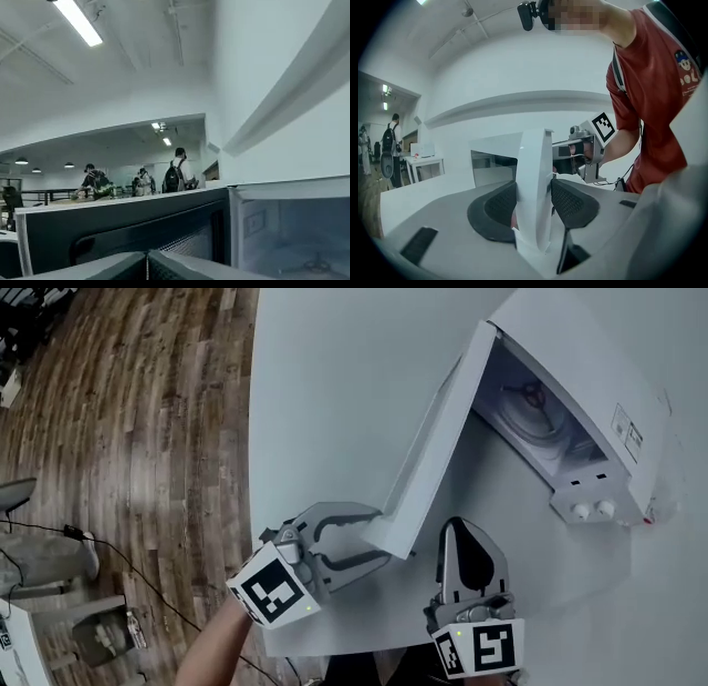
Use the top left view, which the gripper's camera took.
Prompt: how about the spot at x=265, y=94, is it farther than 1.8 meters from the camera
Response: No

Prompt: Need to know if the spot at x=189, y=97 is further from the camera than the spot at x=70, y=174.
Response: No

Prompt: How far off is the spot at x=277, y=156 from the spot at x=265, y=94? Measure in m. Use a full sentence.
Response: The actual distance between the spot at x=265, y=94 and the spot at x=277, y=156 is close to 0.47 meters.

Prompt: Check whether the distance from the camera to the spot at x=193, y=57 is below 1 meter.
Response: No

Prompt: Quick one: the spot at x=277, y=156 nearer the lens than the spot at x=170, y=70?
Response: Yes

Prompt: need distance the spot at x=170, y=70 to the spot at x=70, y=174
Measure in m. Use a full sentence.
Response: The actual distance between the spot at x=170, y=70 and the spot at x=70, y=174 is close to 3.76 meters.

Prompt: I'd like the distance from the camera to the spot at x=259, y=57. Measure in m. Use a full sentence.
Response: The camera sees the spot at x=259, y=57 at a depth of 0.96 meters.

